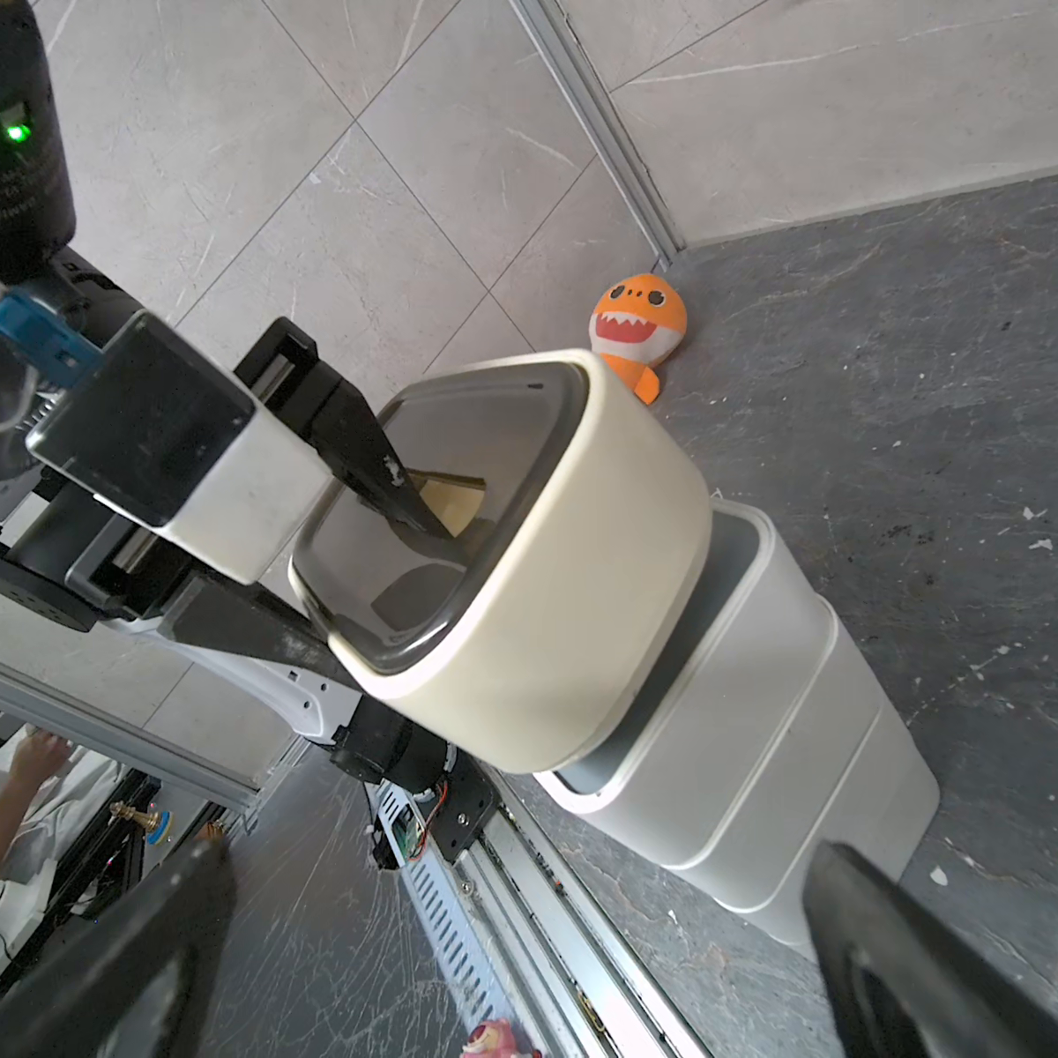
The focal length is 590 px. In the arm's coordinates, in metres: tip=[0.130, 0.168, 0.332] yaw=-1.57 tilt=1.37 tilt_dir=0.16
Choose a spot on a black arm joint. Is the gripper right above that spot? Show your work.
Black arm joint: at (5, 188)
Going straight down, the gripper lands: below the image
Gap right in the image ≈ -0.062 m
Gap up in the image ≈ 0.119 m
Image right, in the arm's axes = (cos(yaw), sin(yaw)) = (cos(-1.57), sin(-1.57)) = (0.001, -1.000)
Image up, in the arm's axes = (-sin(yaw), cos(yaw)) = (1.000, 0.001)
Move = gap right × image right + gap up × image up = -0.062 × (0.001, -1.000) + 0.119 × (1.000, 0.001) = (0.119, 0.062) m
Target = tip + move = (0.130, 0.168) + (0.119, 0.062) = (0.249, 0.230) m
Length of the move = √(0.119² + 0.062²) = 0.134 m
Lined up (within 0.02 m)? 0.134 ≥ 0.02, so no
